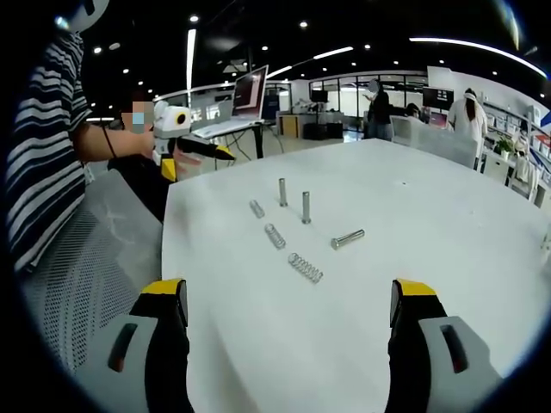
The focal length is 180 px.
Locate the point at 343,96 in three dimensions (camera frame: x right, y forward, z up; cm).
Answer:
(186.5, 470.1, 328.4)

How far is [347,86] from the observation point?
4.481 m

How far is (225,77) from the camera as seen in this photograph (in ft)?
13.687

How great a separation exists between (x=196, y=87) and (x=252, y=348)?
19.223 ft

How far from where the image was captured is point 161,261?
255 millimetres

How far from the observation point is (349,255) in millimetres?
244

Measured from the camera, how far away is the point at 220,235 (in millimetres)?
310

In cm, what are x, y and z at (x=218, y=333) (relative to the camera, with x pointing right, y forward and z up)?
(-6.9, 15.2, -14.1)

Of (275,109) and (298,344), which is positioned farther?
(275,109)

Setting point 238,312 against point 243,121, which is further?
point 243,121

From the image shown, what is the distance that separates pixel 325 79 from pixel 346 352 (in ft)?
20.531

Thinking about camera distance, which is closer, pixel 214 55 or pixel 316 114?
pixel 214 55

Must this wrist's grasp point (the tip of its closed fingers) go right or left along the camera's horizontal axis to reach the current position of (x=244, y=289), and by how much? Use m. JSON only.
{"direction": "left", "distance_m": 0.051}

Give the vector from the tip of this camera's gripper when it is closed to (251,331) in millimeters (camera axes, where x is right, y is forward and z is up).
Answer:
(-36, 30, -73)

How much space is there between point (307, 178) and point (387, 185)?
0.230 metres

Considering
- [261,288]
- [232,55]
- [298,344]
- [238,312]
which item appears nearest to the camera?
[298,344]

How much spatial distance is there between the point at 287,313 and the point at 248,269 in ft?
0.285

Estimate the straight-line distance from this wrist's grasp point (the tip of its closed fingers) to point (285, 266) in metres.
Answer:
0.116

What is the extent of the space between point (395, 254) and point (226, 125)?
0.796 meters

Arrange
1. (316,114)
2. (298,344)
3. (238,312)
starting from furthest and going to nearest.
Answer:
(316,114) → (238,312) → (298,344)

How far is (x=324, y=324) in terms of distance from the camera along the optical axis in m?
0.157

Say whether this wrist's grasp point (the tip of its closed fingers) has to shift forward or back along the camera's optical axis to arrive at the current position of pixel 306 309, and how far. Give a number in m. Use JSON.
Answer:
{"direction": "forward", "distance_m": 0.051}

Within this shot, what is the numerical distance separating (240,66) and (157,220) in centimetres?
529.2

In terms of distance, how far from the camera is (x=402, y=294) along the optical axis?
7.1cm

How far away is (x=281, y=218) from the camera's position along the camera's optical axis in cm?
34.6

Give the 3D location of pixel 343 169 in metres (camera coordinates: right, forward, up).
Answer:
(0.202, 0.568, 0.113)

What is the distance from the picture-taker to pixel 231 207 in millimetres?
397
